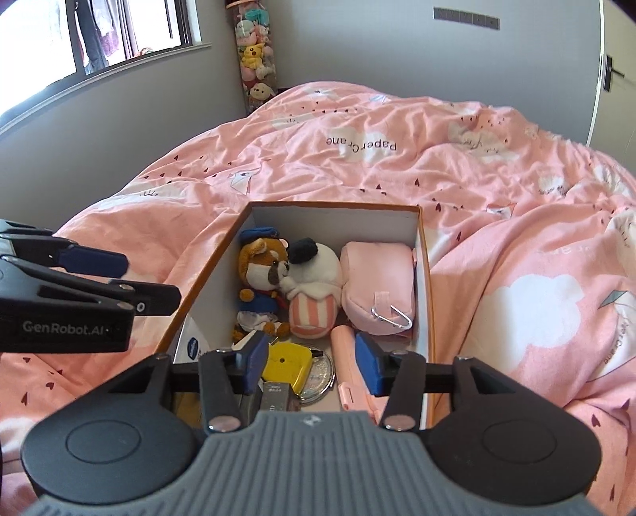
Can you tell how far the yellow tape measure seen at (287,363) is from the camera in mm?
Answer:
294 millimetres.
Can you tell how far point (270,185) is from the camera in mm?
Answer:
557 millimetres.
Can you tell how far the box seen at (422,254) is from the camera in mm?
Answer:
288 millimetres.
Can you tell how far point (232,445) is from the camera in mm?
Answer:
47 millimetres.
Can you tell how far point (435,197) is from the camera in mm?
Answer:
484 millimetres.
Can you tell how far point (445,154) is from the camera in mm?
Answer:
604 millimetres.
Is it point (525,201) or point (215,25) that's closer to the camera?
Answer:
Point (525,201).
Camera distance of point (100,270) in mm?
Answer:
156 millimetres.
